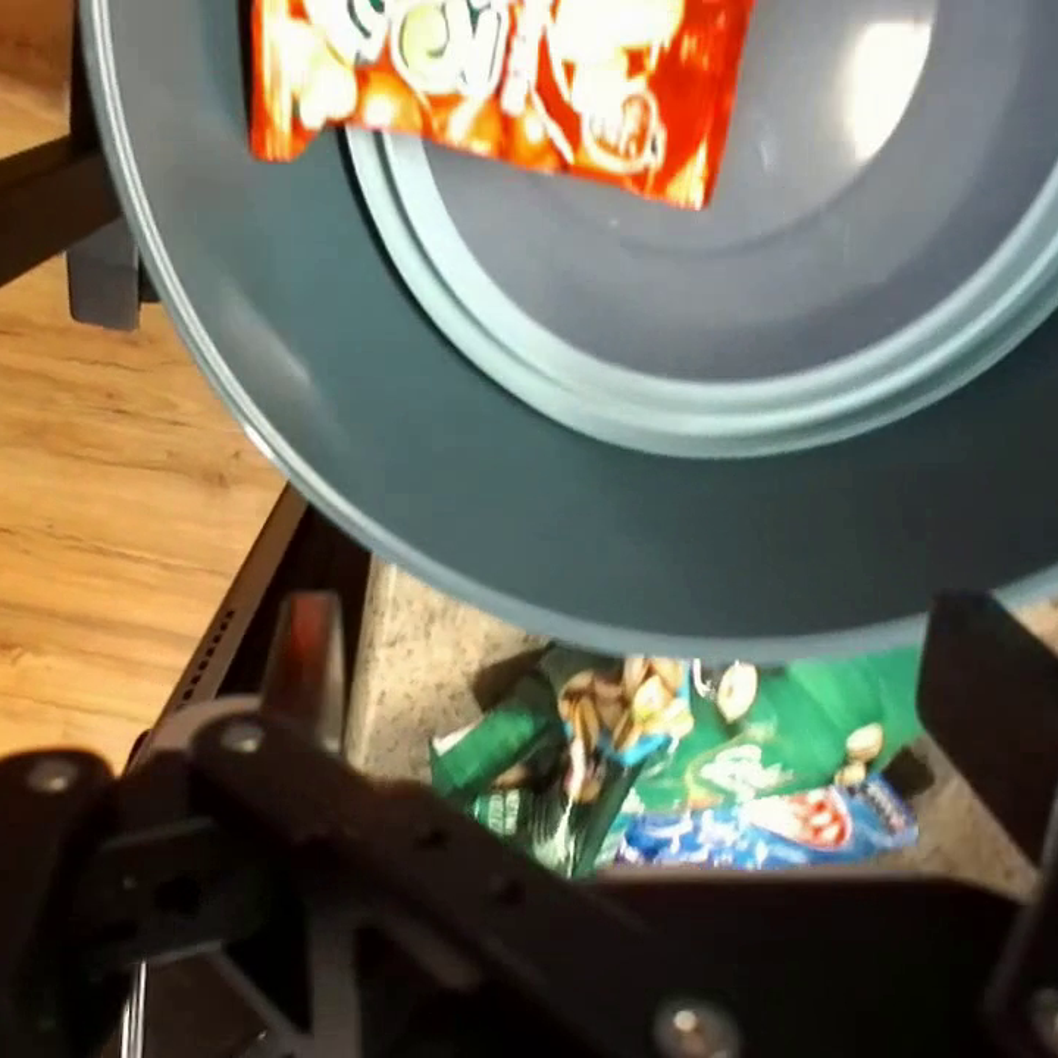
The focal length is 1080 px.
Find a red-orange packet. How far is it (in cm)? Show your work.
Position in the image: (566, 85)
Edges: (252, 104), (731, 104)
Apparent size = 731 - 252 = 479 px
Physical size ~ 13.1 cm
Distance = focal length * physical size / apparent size = 1080 * 13.1 / 479 = 29.5 cm
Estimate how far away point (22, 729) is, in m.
1.65
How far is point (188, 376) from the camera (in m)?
1.35
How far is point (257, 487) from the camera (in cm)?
141.6
